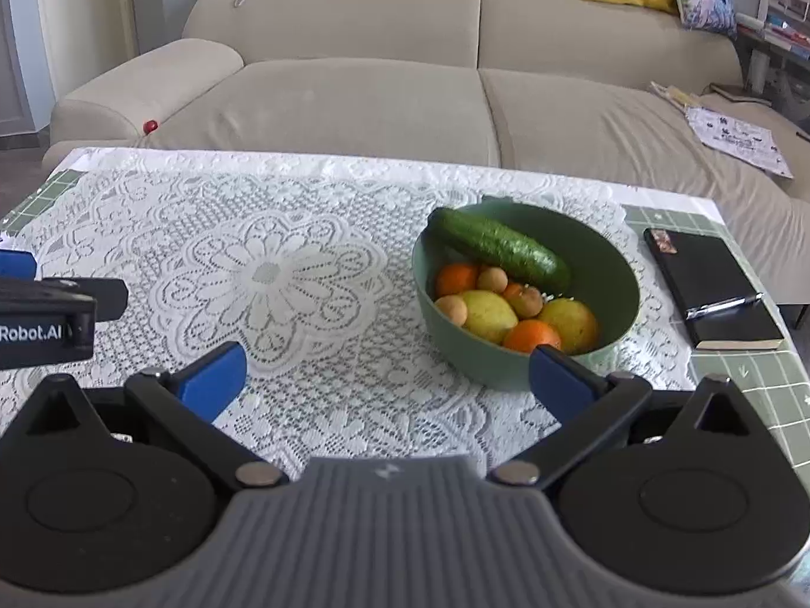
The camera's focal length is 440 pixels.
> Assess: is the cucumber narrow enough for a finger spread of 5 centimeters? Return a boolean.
True
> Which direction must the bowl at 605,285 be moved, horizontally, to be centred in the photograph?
Left.
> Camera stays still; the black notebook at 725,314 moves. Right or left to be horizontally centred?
Left.
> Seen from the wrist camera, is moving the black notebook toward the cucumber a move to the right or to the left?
Left.
